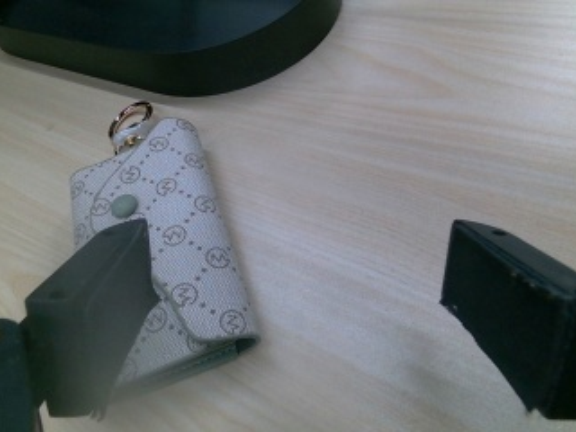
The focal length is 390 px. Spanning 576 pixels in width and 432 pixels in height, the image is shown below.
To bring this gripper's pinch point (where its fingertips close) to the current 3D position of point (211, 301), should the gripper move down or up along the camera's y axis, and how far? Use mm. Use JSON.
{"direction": "down", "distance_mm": 19}

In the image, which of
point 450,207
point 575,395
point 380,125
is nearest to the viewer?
point 575,395

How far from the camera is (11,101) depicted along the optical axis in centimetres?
24.5

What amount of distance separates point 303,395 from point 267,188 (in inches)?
3.39

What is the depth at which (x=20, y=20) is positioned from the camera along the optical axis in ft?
0.980

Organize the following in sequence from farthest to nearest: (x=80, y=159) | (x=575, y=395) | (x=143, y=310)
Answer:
(x=80, y=159) > (x=143, y=310) > (x=575, y=395)

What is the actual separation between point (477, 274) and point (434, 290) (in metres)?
0.058

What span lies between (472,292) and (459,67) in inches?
5.63

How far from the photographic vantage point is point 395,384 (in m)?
0.128

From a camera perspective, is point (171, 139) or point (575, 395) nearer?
point (575, 395)

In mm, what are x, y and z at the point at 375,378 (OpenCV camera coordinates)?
(28, 53, 129)

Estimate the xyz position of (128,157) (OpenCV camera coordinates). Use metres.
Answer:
(-0.068, -0.025, 0.163)

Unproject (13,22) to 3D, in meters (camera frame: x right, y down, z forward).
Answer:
(-0.221, -0.156, 0.298)

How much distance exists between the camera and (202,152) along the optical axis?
17.6cm

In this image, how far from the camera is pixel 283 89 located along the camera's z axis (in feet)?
0.676

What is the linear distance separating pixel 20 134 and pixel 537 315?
0.267 metres

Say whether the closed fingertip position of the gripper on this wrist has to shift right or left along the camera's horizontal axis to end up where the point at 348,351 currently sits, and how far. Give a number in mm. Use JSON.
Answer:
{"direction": "right", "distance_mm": 19}

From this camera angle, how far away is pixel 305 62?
214mm

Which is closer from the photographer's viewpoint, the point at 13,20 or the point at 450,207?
the point at 450,207

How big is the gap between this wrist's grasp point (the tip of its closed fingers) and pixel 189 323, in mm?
41

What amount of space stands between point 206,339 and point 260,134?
0.108m

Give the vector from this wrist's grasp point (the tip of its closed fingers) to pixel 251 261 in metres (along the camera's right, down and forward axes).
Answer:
(-0.016, 0.010, 0.045)

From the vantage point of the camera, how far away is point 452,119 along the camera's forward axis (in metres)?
0.178

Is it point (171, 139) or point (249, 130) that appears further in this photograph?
point (249, 130)

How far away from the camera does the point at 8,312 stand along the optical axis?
0.537 ft

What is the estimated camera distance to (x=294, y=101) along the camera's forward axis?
0.655ft

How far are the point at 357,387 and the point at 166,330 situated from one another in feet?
0.215
